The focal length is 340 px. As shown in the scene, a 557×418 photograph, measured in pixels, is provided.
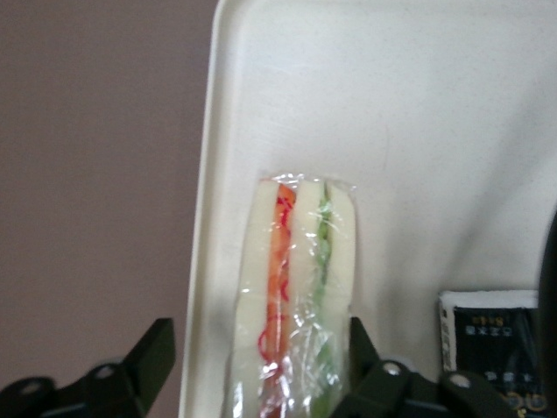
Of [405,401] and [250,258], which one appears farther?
[250,258]

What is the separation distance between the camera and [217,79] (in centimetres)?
17.8

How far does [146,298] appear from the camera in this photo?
0.203 metres

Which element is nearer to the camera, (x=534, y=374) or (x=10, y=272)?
(x=534, y=374)

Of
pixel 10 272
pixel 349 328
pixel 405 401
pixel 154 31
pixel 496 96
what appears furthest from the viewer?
pixel 10 272

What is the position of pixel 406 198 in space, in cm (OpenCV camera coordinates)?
(6.4, -0.5, 16.8)

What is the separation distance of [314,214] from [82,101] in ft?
0.500

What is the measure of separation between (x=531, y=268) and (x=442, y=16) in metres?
0.128

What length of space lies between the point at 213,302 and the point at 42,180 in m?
0.130

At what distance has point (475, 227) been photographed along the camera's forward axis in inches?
6.42

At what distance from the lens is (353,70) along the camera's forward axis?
0.166m

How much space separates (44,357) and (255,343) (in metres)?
0.176

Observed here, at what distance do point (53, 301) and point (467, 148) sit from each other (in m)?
0.256

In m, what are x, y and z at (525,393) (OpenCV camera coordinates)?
(0.105, 0.078, 0.141)

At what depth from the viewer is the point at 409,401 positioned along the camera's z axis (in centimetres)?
9.1

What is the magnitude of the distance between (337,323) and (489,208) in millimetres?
95

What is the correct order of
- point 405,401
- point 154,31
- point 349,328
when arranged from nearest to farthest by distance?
point 405,401
point 349,328
point 154,31

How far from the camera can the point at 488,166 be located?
160 mm

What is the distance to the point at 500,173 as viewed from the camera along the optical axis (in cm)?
15.9

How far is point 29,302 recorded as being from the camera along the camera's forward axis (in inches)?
8.58

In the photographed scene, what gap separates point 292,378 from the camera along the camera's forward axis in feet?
0.406

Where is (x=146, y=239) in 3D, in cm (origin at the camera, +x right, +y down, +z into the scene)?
(-7.7, 1.8, 19.9)

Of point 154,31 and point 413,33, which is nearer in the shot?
point 413,33
